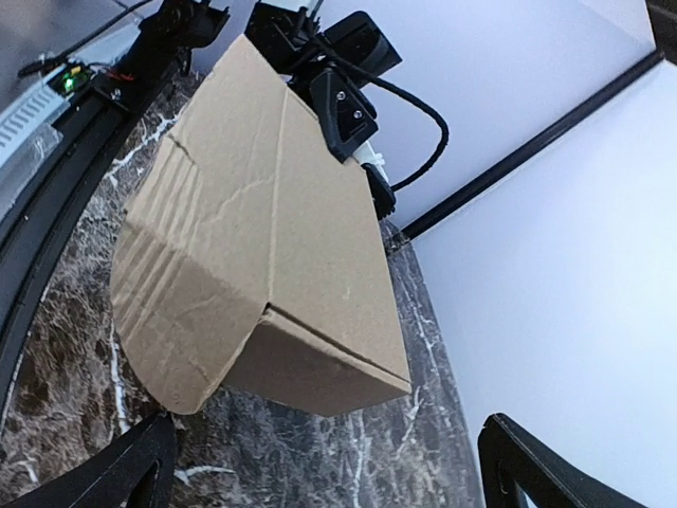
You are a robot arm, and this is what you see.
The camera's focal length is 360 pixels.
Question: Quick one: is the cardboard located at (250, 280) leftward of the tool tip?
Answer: Yes

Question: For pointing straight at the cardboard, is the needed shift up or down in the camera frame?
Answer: Up

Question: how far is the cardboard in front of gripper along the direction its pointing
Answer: 1.1 in

